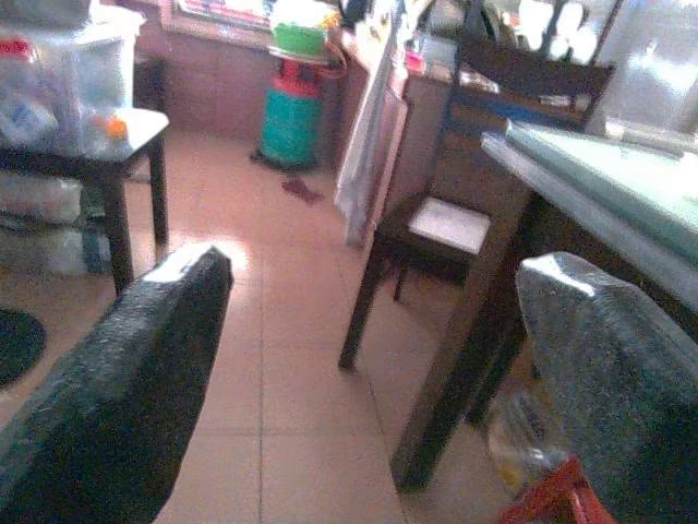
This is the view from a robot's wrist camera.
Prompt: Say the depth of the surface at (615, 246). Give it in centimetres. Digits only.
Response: 38.7

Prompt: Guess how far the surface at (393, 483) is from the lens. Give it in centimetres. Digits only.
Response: 92.0

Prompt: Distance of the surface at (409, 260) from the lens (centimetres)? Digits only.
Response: 94.7

